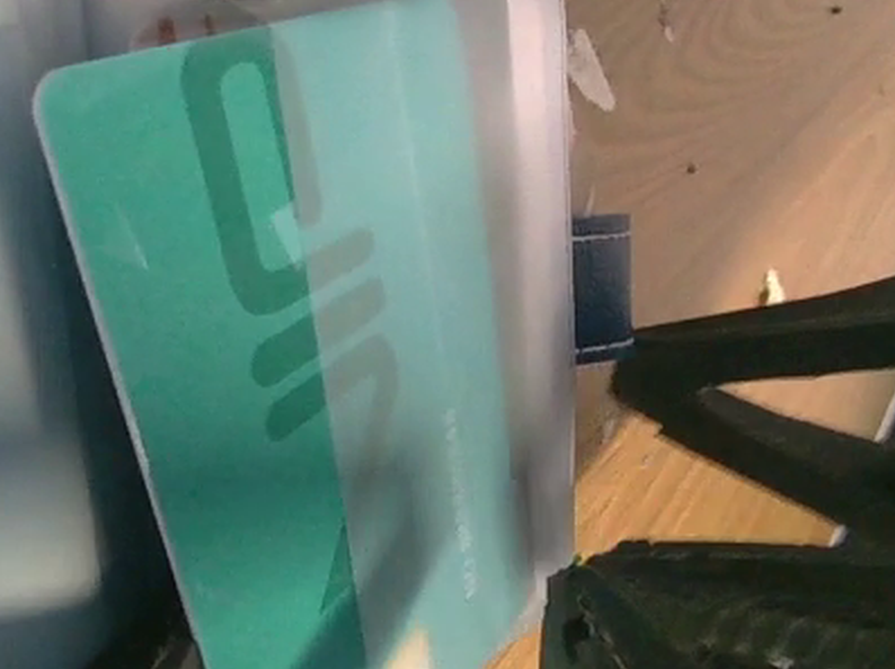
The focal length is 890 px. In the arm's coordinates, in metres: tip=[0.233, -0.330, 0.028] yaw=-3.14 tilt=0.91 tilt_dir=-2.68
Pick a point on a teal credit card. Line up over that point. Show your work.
Teal credit card: pixel (316, 413)
Where the gripper would land: (380, 623)
Gap right in the image ≈ -0.010 m
Gap up in the image ≈ 0.026 m
Image right, in the arm's axes = (cos(yaw), sin(yaw)) = (cos(-3.14), sin(-3.14)) = (-1.000, -0.002)
Image up, in the arm's axes = (-sin(yaw), cos(yaw)) = (0.002, -1.000)
Move = gap right * image right + gap up * image up = -0.010 * (-1.000, -0.002) + 0.026 * (0.002, -1.000) = (0.010, -0.026) m
New position = tip + move = (0.233, -0.330) + (0.010, -0.026) = (0.243, -0.356) m
Length of the move = sqrt(0.010^2 + (-0.026)^2) = 0.028 m
Lined up to begin with (within 0.02 m)? 0.028 >= 0.02, so no
